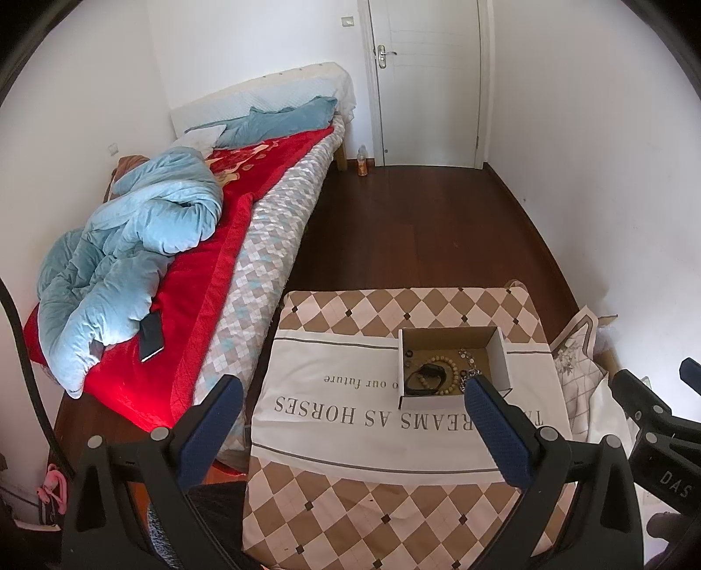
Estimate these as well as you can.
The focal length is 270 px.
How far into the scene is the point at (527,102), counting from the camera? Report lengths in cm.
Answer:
100.7
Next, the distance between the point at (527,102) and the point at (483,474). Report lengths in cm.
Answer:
178.1
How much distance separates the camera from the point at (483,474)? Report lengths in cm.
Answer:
32.3
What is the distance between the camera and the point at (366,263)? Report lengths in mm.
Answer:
1319
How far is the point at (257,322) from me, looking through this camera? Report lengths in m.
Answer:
0.588
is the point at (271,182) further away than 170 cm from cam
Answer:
no
